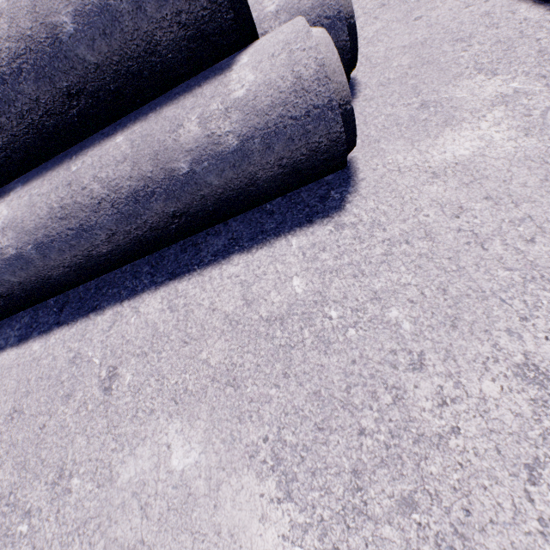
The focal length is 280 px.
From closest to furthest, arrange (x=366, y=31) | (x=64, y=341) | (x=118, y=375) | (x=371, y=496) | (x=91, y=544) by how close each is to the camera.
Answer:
(x=371, y=496) < (x=91, y=544) < (x=118, y=375) < (x=64, y=341) < (x=366, y=31)

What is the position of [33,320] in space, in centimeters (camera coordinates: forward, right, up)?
(289, -254, -47)

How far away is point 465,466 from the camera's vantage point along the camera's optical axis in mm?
1175

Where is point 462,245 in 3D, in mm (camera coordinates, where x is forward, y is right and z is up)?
(1643, 1122, 177)

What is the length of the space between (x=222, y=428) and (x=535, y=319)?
1.75 m

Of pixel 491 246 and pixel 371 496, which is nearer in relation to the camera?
pixel 371 496

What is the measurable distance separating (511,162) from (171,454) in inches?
111

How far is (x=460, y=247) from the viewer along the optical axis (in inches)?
64.7

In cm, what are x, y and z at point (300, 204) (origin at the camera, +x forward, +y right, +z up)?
(231, 21, 59)

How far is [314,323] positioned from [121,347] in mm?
1604

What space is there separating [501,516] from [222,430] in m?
1.31

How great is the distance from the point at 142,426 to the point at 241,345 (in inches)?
33.2

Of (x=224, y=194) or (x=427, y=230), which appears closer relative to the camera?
(x=427, y=230)

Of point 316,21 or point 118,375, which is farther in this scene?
point 316,21

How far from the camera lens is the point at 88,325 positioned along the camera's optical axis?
2531 mm

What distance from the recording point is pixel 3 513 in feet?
6.17

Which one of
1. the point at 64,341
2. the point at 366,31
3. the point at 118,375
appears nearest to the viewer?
the point at 118,375

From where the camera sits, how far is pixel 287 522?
1.30 metres

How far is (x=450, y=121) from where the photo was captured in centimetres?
215

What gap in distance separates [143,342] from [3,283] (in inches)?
55.5

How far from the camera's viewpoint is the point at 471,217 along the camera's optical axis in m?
1.71

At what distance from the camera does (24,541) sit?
1.73 metres

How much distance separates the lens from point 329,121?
1.78 metres
